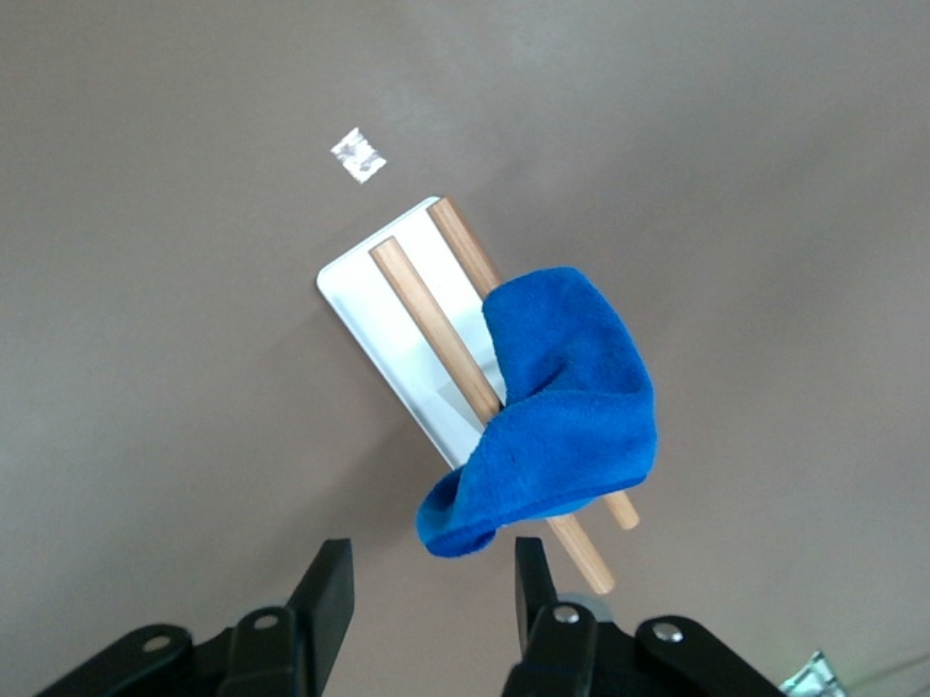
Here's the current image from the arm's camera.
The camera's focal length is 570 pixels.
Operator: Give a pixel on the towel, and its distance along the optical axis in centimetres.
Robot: (x=560, y=413), 25.1 centimetres
